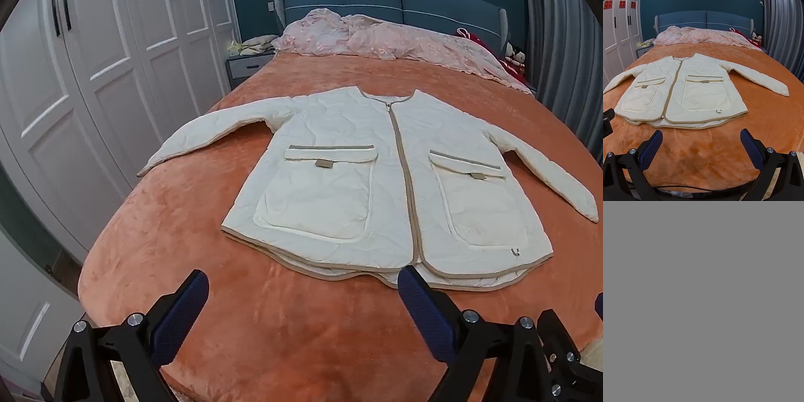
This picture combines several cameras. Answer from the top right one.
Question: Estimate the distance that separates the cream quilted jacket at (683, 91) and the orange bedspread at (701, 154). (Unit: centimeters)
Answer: Approximately 23.3 cm.

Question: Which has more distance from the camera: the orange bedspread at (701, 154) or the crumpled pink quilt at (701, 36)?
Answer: The crumpled pink quilt.

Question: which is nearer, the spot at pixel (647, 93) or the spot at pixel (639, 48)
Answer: The closer one is the spot at pixel (647, 93).

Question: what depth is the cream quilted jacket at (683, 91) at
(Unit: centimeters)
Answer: 35.3 cm from the camera.

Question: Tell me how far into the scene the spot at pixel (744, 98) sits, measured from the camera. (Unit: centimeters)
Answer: 36.2 cm, roughly.

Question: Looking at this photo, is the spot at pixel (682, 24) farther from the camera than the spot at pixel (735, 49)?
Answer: Yep

